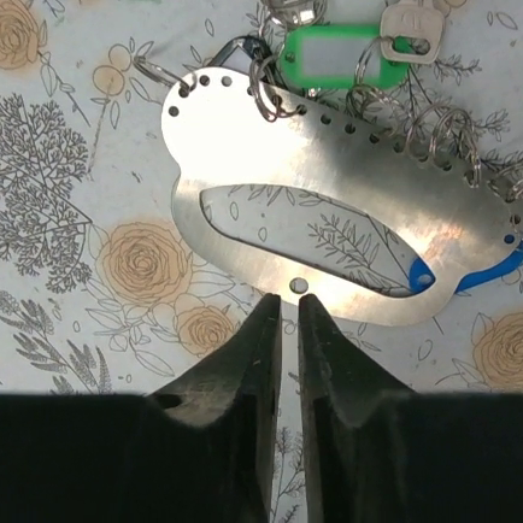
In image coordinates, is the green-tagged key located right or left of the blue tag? Left.
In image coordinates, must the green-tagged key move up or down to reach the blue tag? Down.
